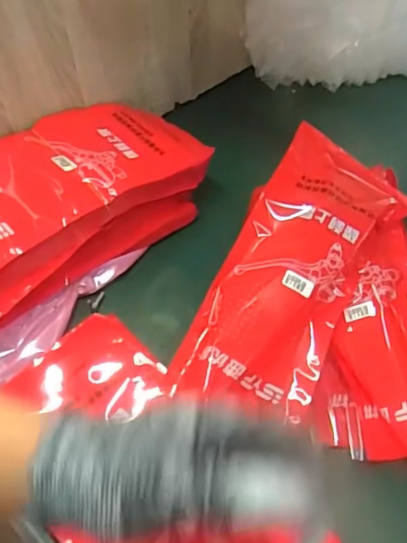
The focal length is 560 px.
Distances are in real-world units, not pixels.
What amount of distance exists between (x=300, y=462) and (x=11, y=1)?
53.8cm

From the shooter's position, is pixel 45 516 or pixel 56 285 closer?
pixel 45 516

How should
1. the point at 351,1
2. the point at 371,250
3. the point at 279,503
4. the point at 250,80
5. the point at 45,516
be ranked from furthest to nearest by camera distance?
the point at 250,80 > the point at 351,1 > the point at 371,250 > the point at 45,516 > the point at 279,503

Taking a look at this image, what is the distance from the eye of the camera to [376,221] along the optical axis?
23.39 inches

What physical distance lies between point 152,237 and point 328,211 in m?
0.21

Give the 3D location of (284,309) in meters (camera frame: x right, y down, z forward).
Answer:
(0.081, 0.037, 0.562)

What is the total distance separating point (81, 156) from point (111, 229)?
0.09 metres

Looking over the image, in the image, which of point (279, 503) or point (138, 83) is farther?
point (138, 83)

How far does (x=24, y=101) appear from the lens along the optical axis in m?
0.66

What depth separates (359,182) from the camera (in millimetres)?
604

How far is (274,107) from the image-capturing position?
34.11 inches

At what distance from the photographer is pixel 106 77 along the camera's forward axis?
777 mm

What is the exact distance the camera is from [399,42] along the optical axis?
0.80 metres

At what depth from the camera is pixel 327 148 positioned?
2.020 feet

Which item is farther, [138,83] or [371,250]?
[138,83]

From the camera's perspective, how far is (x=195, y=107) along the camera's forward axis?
0.85 m

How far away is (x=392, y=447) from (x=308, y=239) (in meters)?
0.21

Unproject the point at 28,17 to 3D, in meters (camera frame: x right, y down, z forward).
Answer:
(-0.186, -0.270, 0.592)

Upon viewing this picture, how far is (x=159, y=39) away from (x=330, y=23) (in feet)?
0.78

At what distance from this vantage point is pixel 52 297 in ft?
2.03

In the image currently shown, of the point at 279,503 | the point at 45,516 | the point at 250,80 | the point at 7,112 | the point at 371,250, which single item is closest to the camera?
the point at 279,503

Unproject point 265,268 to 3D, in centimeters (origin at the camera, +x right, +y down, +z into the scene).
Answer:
(6.1, -0.3, 55.4)

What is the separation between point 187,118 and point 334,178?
335 mm
